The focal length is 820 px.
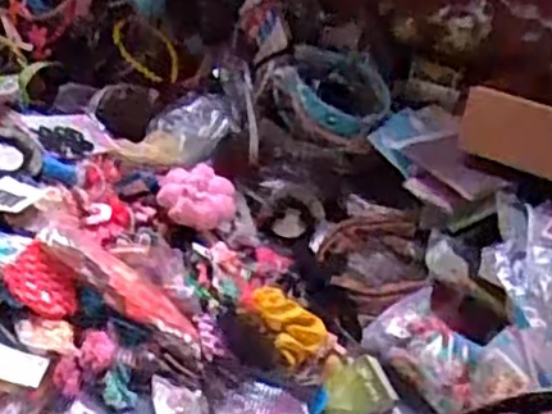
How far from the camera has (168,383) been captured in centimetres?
83.8

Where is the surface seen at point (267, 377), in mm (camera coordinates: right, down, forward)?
(-10, 181, 875)

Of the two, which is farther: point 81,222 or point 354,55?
point 354,55

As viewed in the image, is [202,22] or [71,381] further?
[202,22]

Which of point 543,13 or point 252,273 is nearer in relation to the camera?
point 252,273

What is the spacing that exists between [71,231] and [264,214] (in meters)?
0.336

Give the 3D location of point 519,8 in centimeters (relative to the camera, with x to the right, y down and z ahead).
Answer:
(38.7, -31.8, 134.7)

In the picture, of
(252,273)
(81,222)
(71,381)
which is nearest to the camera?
(71,381)

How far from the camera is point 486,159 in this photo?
103.9 cm

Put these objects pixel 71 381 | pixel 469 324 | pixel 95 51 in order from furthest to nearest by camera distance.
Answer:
pixel 95 51
pixel 469 324
pixel 71 381

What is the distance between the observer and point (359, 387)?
88.3cm

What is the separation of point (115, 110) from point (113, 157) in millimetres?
174

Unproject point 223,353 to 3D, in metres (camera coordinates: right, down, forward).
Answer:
(-0.058, 0.160, 0.899)

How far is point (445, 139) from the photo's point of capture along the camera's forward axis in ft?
3.751

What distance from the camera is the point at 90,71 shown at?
4.251 feet

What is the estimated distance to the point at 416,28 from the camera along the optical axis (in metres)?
1.451

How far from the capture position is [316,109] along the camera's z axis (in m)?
1.115

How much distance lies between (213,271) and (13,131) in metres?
0.314

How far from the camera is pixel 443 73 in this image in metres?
1.267

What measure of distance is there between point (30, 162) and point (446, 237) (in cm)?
52.3

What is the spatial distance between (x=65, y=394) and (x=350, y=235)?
0.428m

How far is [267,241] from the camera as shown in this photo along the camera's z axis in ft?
3.725

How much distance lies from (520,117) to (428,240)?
0.623 ft
